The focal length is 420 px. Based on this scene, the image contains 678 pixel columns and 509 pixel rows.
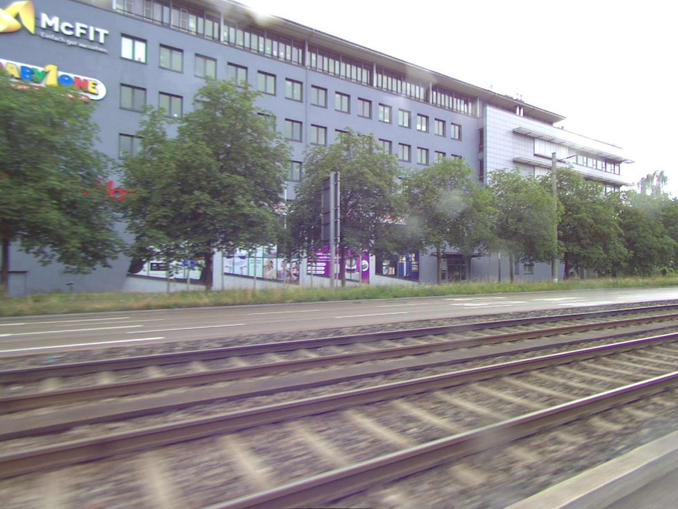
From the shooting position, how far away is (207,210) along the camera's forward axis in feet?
62.0

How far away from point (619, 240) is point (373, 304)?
3682 centimetres

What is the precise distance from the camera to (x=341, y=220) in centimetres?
2651

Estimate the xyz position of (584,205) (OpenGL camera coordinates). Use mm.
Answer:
(22244, 4287, -38197)

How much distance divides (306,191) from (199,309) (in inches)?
543

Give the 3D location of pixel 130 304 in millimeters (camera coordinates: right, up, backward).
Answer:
(-8258, -1903, -16390)

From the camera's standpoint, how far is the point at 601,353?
705 cm

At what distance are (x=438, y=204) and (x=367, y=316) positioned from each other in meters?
19.1

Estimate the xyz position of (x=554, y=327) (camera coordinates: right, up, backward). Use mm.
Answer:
(4933, -1607, -9634)

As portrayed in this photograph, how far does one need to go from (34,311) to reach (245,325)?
9.63 meters

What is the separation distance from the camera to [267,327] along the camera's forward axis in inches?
394

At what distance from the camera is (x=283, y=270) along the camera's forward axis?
32.1 meters

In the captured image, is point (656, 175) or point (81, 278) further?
point (656, 175)

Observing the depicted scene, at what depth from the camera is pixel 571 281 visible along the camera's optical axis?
32877 mm

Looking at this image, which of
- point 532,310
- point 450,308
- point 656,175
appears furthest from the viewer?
point 656,175

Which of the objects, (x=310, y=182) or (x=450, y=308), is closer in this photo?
(x=450, y=308)

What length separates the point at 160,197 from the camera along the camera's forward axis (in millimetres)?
19574

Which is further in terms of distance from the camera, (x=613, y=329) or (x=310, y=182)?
(x=310, y=182)

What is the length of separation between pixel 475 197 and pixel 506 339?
922 inches

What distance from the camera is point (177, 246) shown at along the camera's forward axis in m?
19.2

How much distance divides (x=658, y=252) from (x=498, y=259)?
51.9 ft

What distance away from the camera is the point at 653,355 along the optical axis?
6.85 meters

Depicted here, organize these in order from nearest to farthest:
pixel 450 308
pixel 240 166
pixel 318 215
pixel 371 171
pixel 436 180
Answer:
pixel 450 308, pixel 240 166, pixel 371 171, pixel 318 215, pixel 436 180
